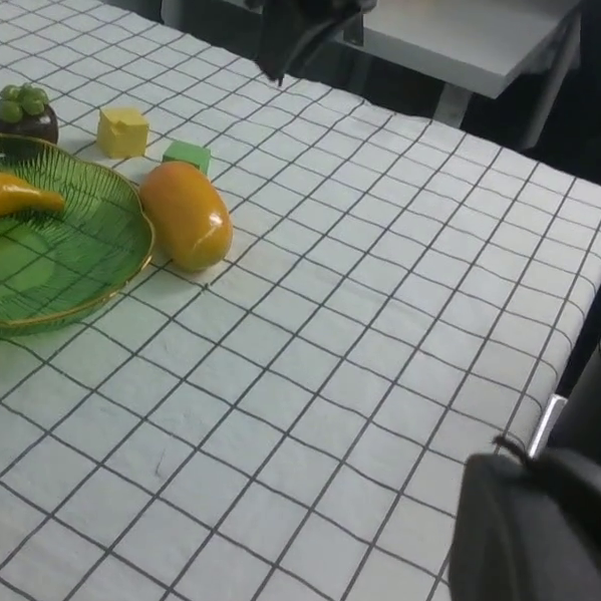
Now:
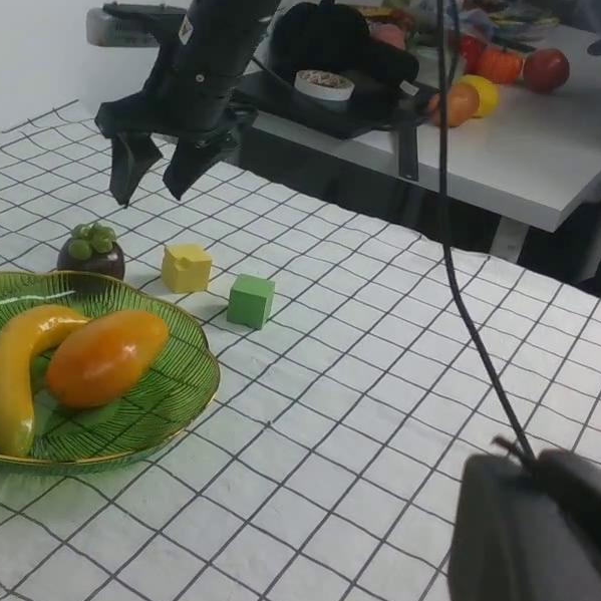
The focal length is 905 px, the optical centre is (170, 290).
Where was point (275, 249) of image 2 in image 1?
[215, 114]
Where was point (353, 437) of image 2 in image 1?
[290, 298]
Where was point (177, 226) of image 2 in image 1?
[113, 90]
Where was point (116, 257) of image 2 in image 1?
[49, 120]
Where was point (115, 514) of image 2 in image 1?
[50, 374]
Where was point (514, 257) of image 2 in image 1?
[456, 123]
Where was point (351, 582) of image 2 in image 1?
[284, 433]
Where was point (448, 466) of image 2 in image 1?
[383, 324]
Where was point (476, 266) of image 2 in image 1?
[417, 131]
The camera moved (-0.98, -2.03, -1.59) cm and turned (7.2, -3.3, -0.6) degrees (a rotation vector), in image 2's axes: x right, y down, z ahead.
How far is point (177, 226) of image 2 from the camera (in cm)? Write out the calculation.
Same point in image 1: (113, 90)
Lens distortion: small
Corrected for the turn = (113, 90) rotated by (-7.2, 3.3, 0.6) degrees = (167, 207)
Shift in y = 207 - 226 = -19 px
Pixels from centre = 207 - 290 = -83 px
Depth = (focal length * move down - pixels from centre * move ahead) / shift = (905 * (-2.03) - (-83) * (-1.59)) / (-19) = (-1837.15 - 131.97) / (-19) = -1969.12 / (-19) = 103.6 cm
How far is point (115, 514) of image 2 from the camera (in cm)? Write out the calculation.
Same point in image 1: (50, 374)
Lens distortion: small
Corrected for the turn = (50, 374) rotated by (-7.2, 3.3, 0.6) degrees = (99, 489)
Shift in y = 489 - 514 = -25 px
Pixels from centre = 489 - 290 = 199 px
Depth = (focal length * move down - pixels from centre * move ahead) / shift = (905 * (-2.03) - 199 * (-1.59)) / (-25) = (-1837.15 - (-316.41)) / (-25) = -1520.74 / (-25) = 60.8 cm
